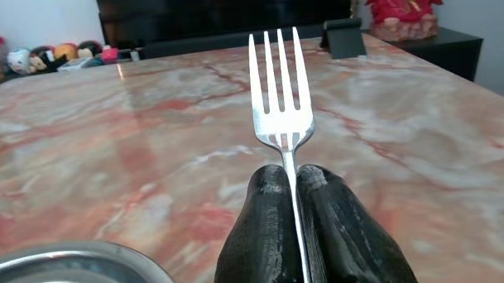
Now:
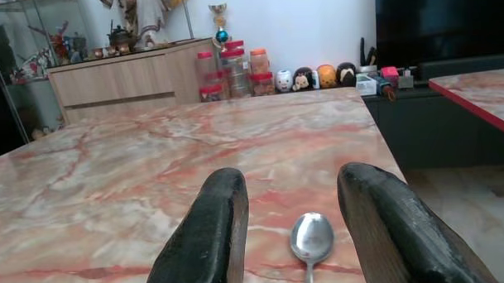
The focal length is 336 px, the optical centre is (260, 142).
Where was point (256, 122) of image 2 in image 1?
[74, 102]
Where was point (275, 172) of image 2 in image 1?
[35, 181]
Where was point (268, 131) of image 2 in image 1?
[79, 113]
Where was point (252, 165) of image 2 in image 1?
[13, 171]
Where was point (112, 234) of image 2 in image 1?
out of view
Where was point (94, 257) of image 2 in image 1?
out of view
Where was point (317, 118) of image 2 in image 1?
[150, 92]
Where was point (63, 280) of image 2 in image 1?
out of view
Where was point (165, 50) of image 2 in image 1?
out of view
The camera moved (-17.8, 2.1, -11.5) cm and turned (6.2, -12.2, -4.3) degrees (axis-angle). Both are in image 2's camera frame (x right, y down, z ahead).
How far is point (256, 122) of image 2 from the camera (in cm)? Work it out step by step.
Same point in image 1: (74, 102)
Lens distortion: small
With the camera's turn undone = (74, 102) rotated by (-6.2, 12.2, 4.3) degrees = (162, 130)
Disparity in x = 162 − 256 = -94 px
Pixels from centre = 162 − 260 = -98 px
Depth = (focal length × move right − pixels from centre × move ahead) / disparity = (336 × (-17.8) − (-98) × (-11.5)) / (-94) = (-5980.8 − 1127) / (-94) = -7107.8 / (-94) = 75.6 cm
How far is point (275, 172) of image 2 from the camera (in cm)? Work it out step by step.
Same point in image 1: (35, 181)
Lens distortion: small
With the camera's turn undone = (35, 181) rotated by (-6.2, 12.2, 4.3) degrees = (121, 199)
Disparity in x = 121 − 275 = -154 px
Pixels from centre = 121 − 260 = -139 px
Depth = (focal length × move right − pixels from centre × move ahead) / disparity = (336 × (-17.8) − (-139) × (-11.5)) / (-154) = (-5980.8 − 1598.5) / (-154) = -7579.3 / (-154) = 49.2 cm
